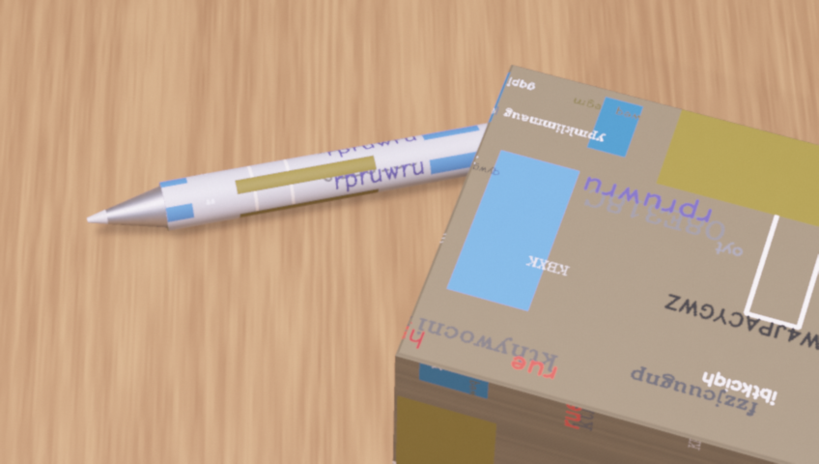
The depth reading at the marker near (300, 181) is 81.8 centimeters.
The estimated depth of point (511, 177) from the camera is 76.1 centimeters.
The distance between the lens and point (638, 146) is 76.8 centimeters.
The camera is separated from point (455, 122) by 84.8 centimeters.
